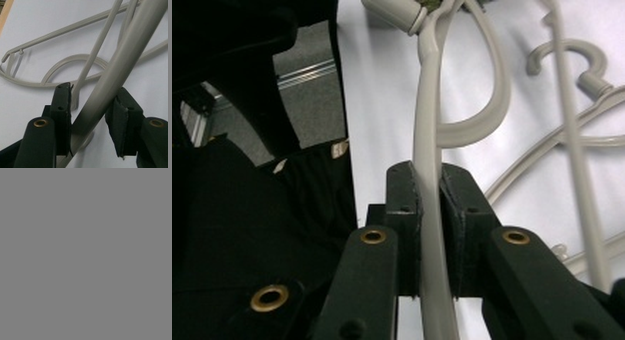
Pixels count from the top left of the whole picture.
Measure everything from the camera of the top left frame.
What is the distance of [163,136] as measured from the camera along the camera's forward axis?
2.53 inches

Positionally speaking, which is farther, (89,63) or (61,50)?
(61,50)

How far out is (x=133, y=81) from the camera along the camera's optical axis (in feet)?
0.661

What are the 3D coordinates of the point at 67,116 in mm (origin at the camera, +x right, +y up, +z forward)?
(-8, -16, 78)

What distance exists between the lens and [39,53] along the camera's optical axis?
0.309m

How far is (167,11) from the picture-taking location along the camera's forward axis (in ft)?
0.692

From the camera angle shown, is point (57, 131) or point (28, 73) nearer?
point (57, 131)

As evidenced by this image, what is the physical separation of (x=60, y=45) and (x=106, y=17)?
9.1cm

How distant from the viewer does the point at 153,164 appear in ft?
0.213

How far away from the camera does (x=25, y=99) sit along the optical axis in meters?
0.285

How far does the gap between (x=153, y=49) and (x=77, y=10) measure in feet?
0.532

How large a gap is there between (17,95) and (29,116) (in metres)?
0.059

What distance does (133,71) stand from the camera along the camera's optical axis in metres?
0.206

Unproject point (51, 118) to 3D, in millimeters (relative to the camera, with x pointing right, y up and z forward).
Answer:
(-15, -16, 75)

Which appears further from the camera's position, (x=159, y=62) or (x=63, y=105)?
(x=159, y=62)

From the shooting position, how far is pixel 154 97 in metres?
0.184

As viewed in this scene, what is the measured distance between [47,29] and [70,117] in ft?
0.899
